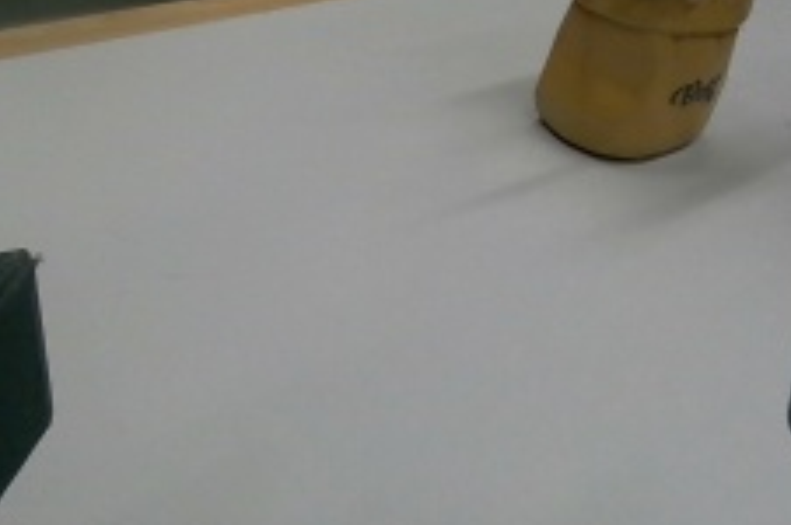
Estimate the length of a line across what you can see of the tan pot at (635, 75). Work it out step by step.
Actual span ≈ 7.2 cm
Opposite edges: (566, 18), (723, 78)
Apparent span = √((723 − 566)² + (78 − 18)²) = 168 px
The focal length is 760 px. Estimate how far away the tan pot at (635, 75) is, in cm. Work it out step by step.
Distance from the camera = focal length × actual span ÷ apparent span = 760 × 7.2 ÷ 168 = 32.6 cm
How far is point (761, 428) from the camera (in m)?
0.216
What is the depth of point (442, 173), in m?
0.325
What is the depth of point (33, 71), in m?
0.381
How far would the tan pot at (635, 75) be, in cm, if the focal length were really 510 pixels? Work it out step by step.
Distance from the camera = focal length × actual span ÷ apparent span = 510 × 7.2 ÷ 168 = 21.9 cm
